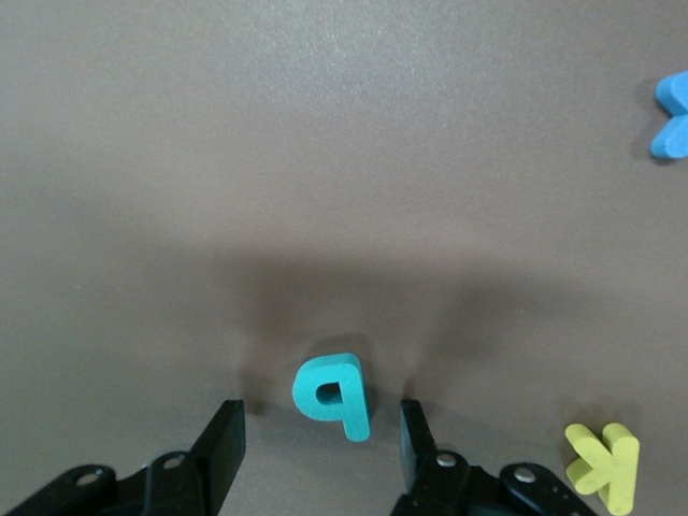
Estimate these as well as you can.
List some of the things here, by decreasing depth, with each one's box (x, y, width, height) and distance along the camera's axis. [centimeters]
blue letter: [292, 353, 79, 89], 15.2 cm
yellow letter: [565, 422, 75, 94], 14.4 cm

